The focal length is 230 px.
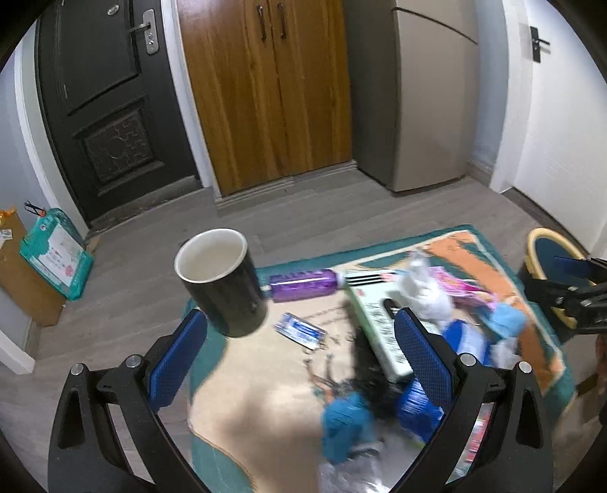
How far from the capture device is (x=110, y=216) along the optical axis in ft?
3.520

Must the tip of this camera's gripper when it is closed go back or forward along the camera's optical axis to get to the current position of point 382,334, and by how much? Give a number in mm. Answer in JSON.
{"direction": "forward", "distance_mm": 62}

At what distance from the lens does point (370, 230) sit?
75.3 centimetres

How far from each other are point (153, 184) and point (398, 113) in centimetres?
129.9

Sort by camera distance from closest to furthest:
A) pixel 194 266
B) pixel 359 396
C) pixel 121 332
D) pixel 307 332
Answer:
pixel 359 396, pixel 194 266, pixel 307 332, pixel 121 332

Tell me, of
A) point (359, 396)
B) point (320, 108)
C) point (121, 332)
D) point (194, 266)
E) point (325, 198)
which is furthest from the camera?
point (325, 198)

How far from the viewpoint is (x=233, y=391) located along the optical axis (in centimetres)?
21.7

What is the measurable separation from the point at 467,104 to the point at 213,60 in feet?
3.433

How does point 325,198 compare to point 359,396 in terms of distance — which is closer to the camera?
point 359,396

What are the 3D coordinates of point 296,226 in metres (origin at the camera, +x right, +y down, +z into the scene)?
(-0.014, -0.076, 0.808)

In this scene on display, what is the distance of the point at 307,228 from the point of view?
794 mm

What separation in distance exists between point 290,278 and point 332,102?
780mm

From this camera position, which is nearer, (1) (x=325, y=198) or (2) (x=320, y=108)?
(2) (x=320, y=108)

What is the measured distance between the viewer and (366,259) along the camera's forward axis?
34.1 cm

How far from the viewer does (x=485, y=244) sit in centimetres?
32.7

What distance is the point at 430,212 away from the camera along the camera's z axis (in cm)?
80.0

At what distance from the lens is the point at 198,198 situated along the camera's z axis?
1.058 m

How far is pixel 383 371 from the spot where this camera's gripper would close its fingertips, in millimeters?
117

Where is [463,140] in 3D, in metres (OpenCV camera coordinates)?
(0.771, -0.510, 0.819)

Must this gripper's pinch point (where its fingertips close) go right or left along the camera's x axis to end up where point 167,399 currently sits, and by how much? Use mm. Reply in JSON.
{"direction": "left", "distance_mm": 48}

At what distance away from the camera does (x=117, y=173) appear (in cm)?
100.0

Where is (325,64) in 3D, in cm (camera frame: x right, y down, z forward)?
(9.0, -67.7, 66.0)

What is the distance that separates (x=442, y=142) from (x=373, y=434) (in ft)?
3.352

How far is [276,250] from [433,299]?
0.573 meters

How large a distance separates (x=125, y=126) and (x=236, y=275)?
1307 millimetres

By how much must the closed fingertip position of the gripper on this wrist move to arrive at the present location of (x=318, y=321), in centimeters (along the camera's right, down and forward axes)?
(2.3, 5.6, 15.1)

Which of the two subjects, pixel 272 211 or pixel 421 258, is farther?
pixel 272 211
